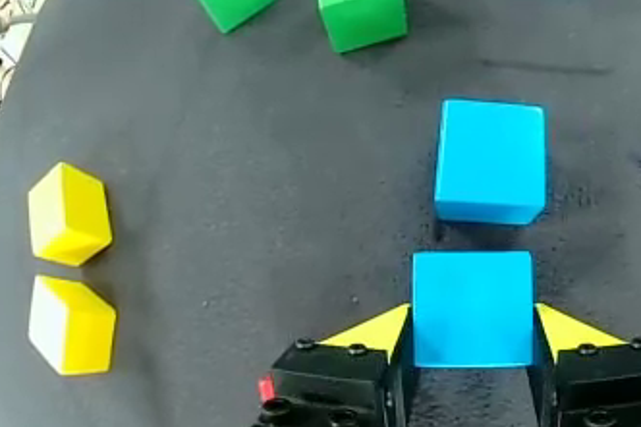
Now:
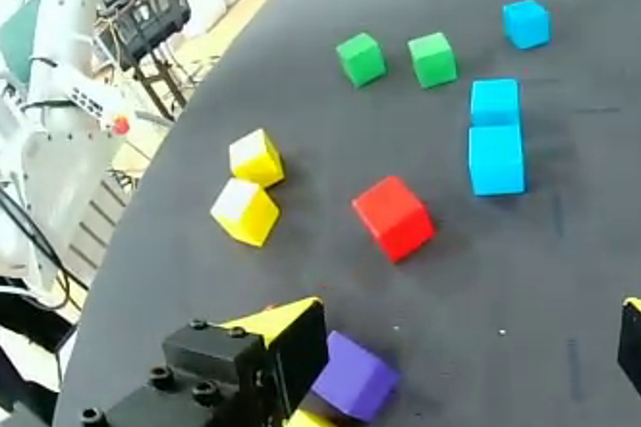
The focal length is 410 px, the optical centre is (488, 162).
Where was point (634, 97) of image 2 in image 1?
out of view
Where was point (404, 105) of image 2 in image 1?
[299, 90]
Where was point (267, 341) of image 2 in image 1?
on the gripper
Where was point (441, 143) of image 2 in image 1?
[368, 210]
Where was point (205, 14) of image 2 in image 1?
out of view
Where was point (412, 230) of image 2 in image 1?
out of view
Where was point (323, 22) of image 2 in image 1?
out of view
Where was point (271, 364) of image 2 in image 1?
on the gripper
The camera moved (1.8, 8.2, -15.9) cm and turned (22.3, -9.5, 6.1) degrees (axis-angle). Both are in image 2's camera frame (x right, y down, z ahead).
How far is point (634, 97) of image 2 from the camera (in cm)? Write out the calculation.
Match in image 1: out of view, so can't triangulate
Depth by eye ≈ 29.1 cm
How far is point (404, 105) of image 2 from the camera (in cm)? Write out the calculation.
Match in image 1: (299, 90)
Lens distortion: too large to triangulate
Depth by eye ≈ 31.3 cm
